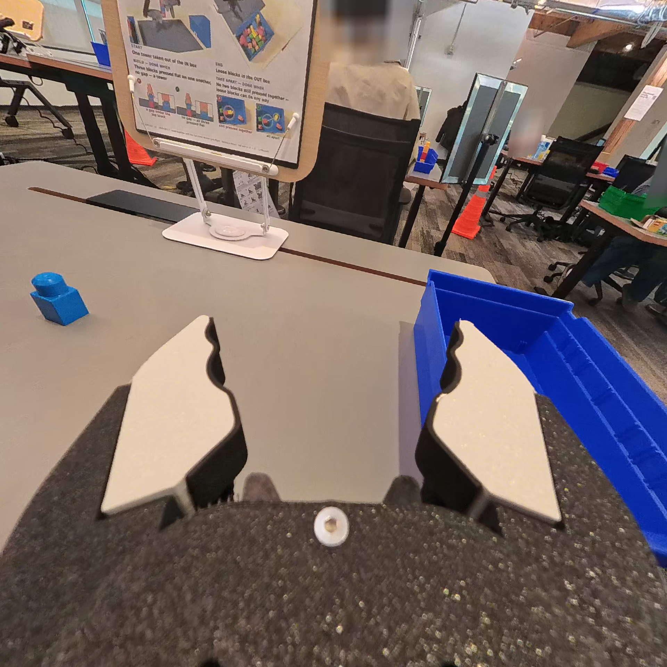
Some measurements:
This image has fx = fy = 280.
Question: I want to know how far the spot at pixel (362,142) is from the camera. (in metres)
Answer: The spot at pixel (362,142) sits about 1.060 metres away.

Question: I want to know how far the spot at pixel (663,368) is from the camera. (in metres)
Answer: The spot at pixel (663,368) sits about 1.857 metres away.

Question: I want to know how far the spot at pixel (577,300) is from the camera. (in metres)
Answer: The spot at pixel (577,300) sits about 2.412 metres away.

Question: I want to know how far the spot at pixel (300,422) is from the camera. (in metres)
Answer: The spot at pixel (300,422) sits about 0.304 metres away.

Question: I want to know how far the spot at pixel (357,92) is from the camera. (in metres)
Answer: The spot at pixel (357,92) sits about 1.076 metres away.

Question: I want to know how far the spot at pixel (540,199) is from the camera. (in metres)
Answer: The spot at pixel (540,199) sits about 3.382 metres away.

